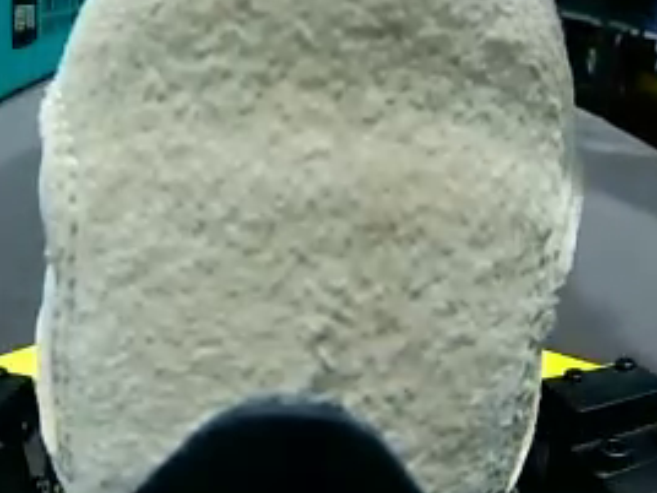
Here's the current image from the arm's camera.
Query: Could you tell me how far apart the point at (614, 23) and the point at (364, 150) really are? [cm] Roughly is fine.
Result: 286 centimetres
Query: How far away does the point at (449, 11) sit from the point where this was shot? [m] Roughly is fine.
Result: 0.05 metres
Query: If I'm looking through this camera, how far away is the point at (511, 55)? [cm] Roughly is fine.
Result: 5 centimetres
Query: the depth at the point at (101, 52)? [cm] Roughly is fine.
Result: 5 centimetres
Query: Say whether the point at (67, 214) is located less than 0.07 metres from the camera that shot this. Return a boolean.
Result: True
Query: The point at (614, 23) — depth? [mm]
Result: 2224 millimetres
